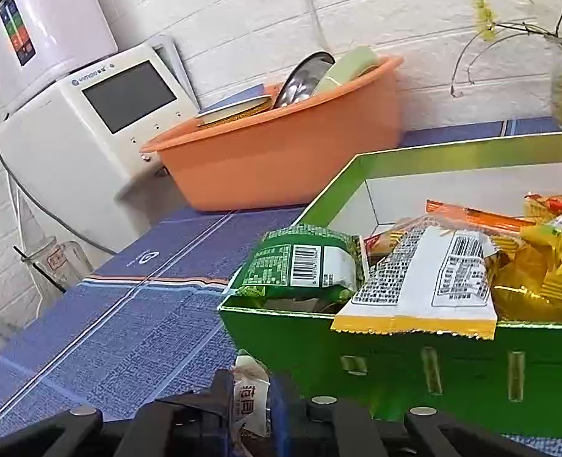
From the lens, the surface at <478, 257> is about 17.8 cm away.
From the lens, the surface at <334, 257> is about 24.3 cm away.
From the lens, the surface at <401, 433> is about 8.1 cm away.
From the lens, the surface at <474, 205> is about 34.1 cm away.
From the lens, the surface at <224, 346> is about 32.0 cm away.
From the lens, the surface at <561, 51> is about 39.6 cm away.
